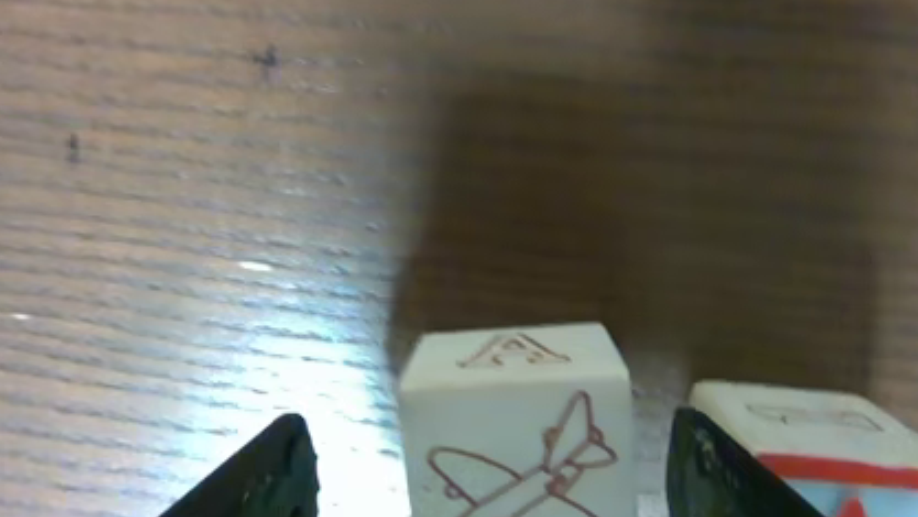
The lateral shift required before the jaws line up with the whitish block is 0.5 cm to the right.
